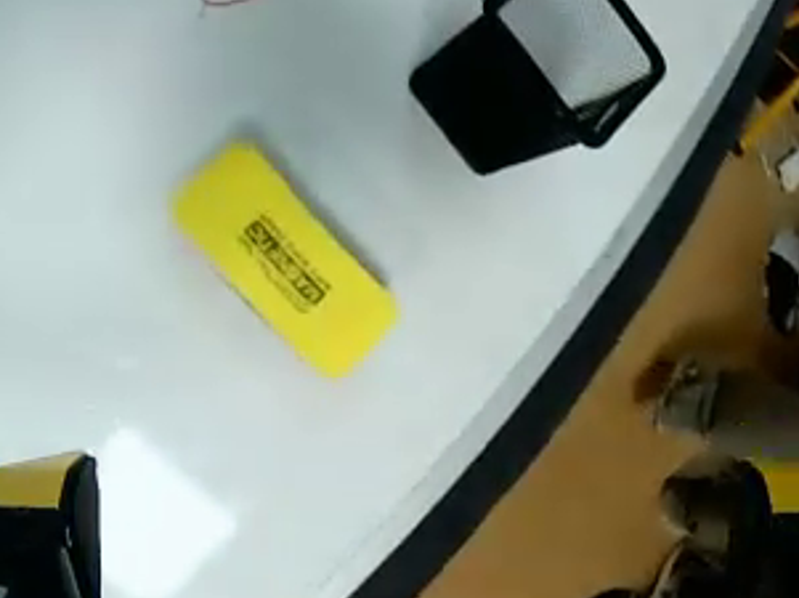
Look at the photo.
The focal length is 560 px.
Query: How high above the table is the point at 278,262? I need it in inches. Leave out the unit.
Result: 1.0
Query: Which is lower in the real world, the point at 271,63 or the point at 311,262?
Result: point at 271,63
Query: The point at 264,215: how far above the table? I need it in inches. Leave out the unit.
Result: 1.0
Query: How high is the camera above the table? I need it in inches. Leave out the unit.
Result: 10.7
